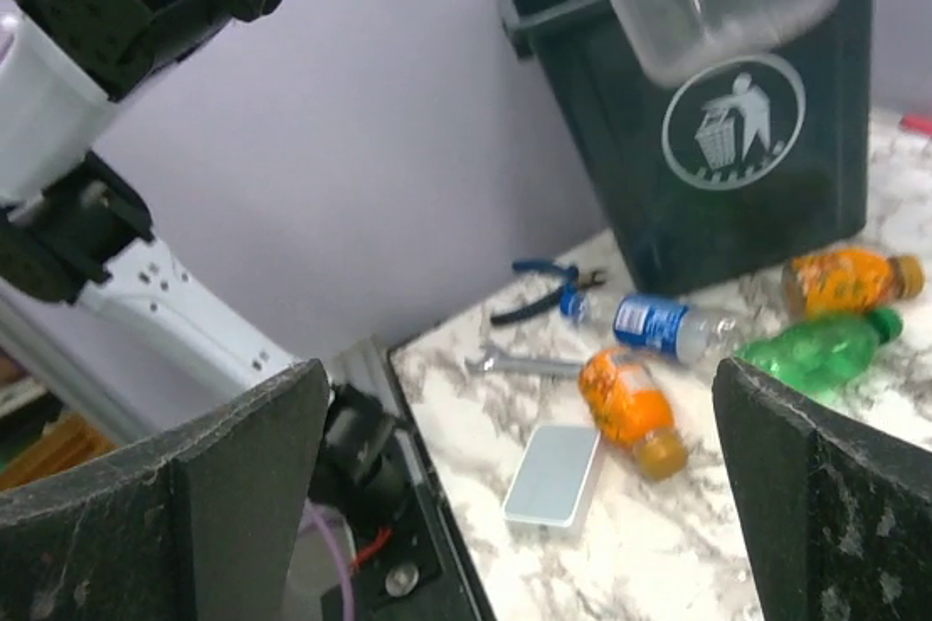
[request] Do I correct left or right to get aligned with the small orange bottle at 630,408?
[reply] right
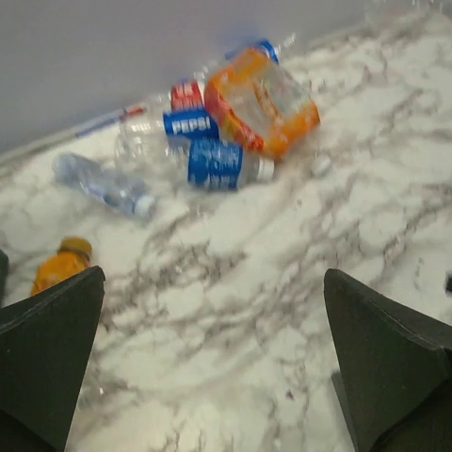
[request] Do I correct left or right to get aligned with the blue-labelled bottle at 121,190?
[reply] left
